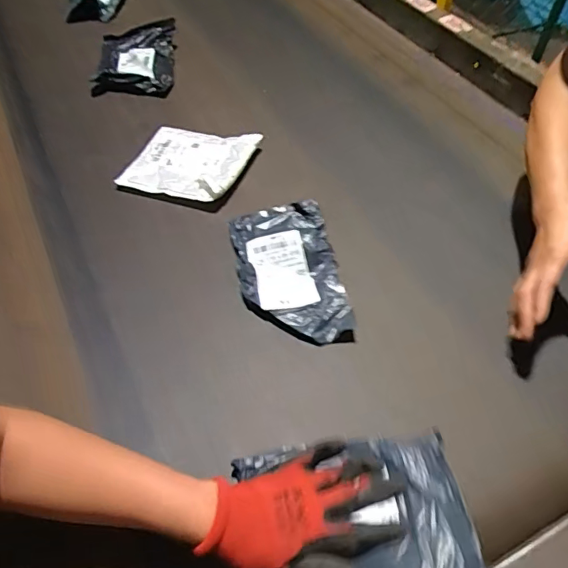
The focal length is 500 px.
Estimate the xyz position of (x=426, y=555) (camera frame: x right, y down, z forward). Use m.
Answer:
(0.123, 0.234, 0.427)

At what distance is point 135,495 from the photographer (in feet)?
1.391

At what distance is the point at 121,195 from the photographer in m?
0.772

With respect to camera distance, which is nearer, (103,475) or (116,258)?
(103,475)

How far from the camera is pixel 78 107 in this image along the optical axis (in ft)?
3.065

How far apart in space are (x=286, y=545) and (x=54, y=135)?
767mm

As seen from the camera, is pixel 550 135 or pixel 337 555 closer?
pixel 337 555

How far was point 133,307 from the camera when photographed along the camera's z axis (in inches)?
28.19

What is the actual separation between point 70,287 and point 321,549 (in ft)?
1.493

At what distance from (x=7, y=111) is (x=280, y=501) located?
2.743 ft

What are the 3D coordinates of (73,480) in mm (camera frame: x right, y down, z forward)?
(-176, 164, 414)

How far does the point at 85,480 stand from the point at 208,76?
90.0cm

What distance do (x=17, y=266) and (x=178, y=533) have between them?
1.516 ft

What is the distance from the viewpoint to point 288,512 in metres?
0.448

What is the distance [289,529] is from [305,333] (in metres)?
0.232

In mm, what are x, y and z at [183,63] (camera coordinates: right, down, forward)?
(-211, -460, 1034)

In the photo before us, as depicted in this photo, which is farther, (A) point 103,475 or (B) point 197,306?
(B) point 197,306

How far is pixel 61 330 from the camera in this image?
0.666 metres

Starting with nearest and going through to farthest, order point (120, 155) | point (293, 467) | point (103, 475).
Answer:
point (103, 475) < point (293, 467) < point (120, 155)

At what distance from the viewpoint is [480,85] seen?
1.035 m

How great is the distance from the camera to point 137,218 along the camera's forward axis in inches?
30.00

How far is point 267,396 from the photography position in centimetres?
62.7

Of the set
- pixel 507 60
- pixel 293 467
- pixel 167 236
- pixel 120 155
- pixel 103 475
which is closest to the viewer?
pixel 103 475
